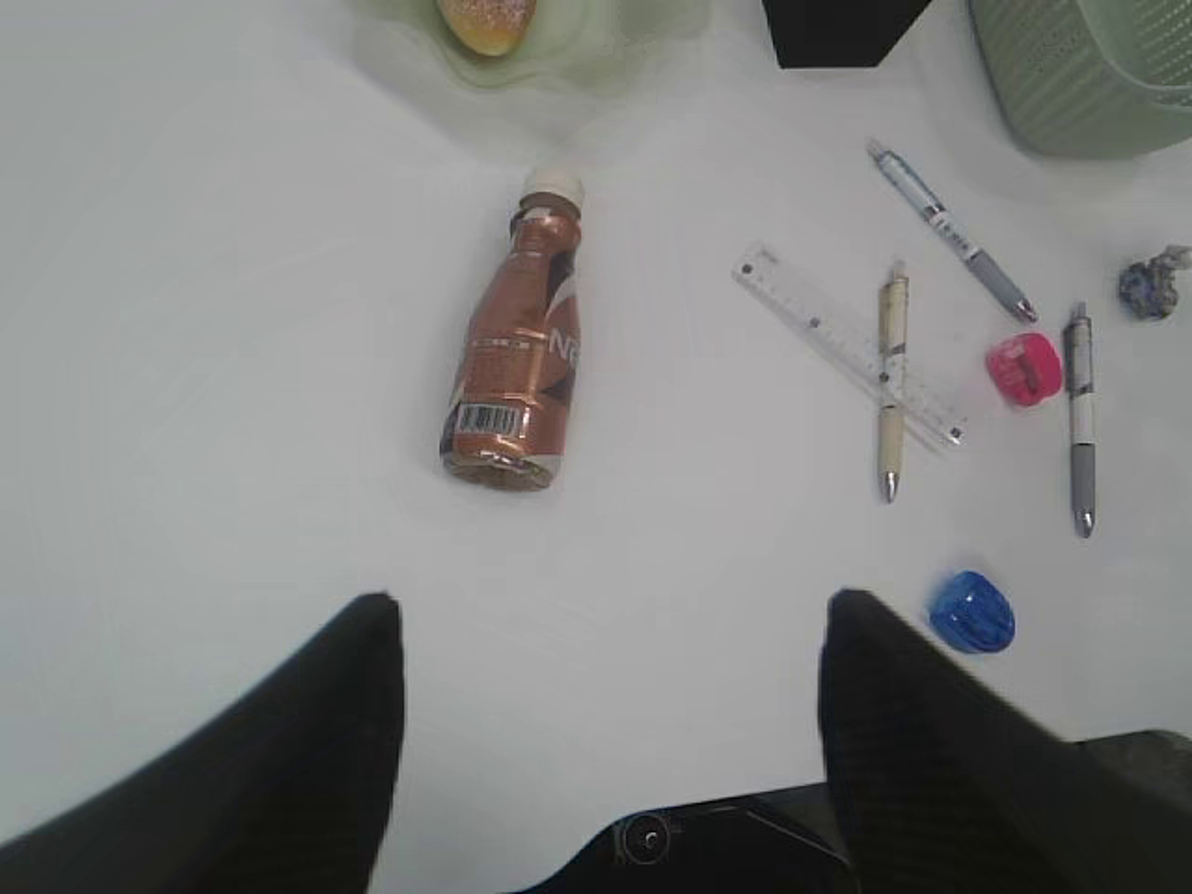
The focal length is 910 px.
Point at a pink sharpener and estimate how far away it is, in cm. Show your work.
Location: (1025, 364)
Edge pixels: (1011, 340), (1041, 400)
Size in pixels = √((1041 - 1011)² + (400 - 340)²) = 67 px
Physical size ≈ 3.8 cm
Depth = focal length · physical size / size in pixels = 910 · 3.8 / 67 = 51.6 cm
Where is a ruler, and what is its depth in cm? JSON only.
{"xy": [846, 343], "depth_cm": 52.7}
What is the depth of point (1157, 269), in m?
0.58
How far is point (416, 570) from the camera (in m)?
0.44
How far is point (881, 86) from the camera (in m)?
0.59
